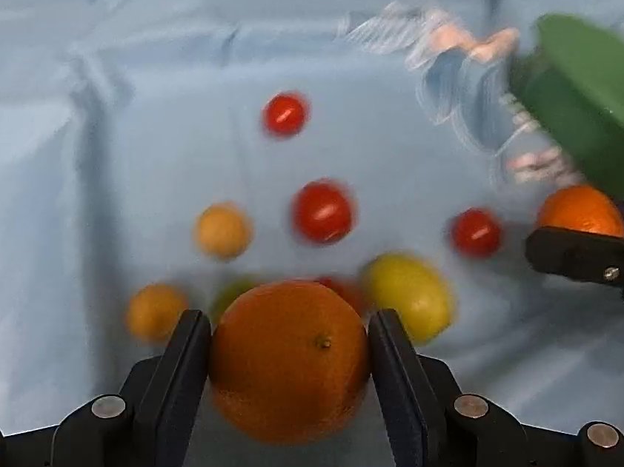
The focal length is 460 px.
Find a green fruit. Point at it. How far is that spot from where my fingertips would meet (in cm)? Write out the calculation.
Where the fingertips would meet: pixel (292, 322), depth ≈ 13.1 cm
Green fruit: pixel (405, 285), depth ≈ 18.3 cm
Forward = object depth - fingertip depth = 18.3 - 13.1 = 5.2 cm
Right of the fingertips ≈ 4.6 cm
Down from the fingertips ≈ -0.1 cm
Total distance = √(forward² + right² + down²) = √(5.2² + 4.6² + (-0.1)²) = 6.9 cm
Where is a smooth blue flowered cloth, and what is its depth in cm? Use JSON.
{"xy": [9, 155], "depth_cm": 21.7}
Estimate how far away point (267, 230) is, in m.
0.229
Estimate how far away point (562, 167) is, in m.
0.246
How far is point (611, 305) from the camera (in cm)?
19.6
